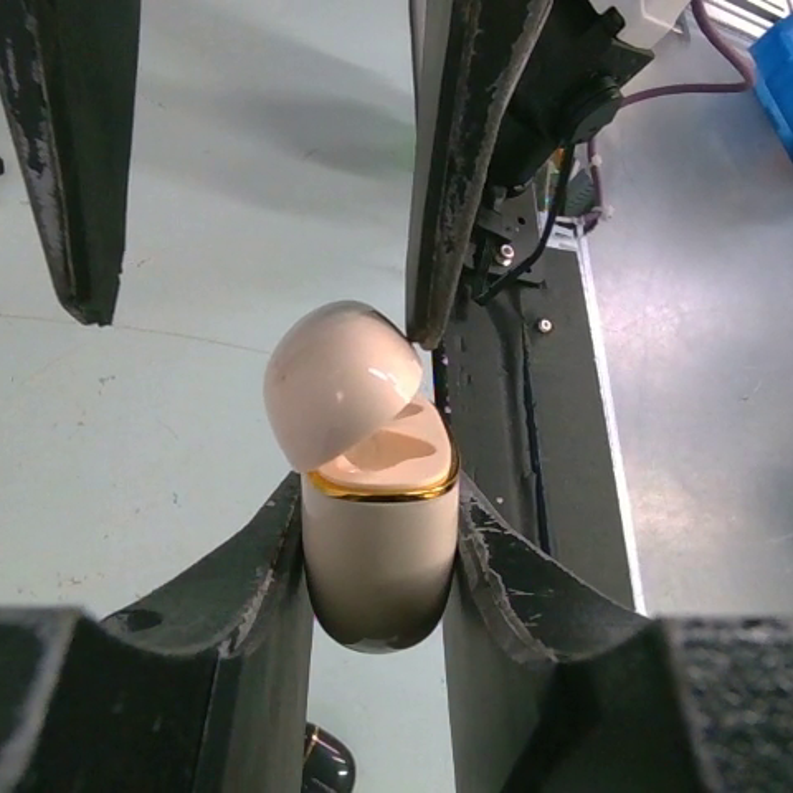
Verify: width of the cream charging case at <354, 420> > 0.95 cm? Yes
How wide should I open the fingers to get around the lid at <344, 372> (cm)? 2.2 cm
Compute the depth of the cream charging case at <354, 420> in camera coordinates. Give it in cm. 9.1 cm
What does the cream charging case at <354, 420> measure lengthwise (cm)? 4.9 cm
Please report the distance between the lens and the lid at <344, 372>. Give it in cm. 9.1 cm
